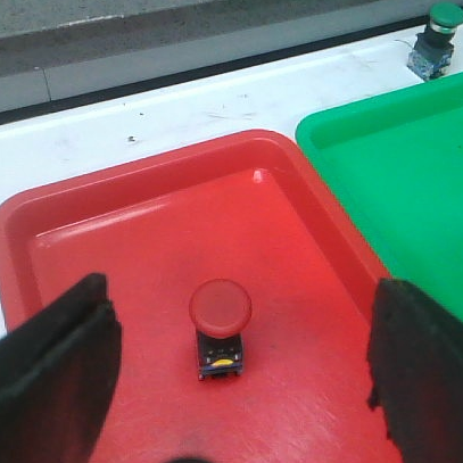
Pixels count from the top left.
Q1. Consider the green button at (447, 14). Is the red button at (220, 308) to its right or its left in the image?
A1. left

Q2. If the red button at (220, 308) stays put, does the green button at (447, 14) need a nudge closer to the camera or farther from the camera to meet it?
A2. closer

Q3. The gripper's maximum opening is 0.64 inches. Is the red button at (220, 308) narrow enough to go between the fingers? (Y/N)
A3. N

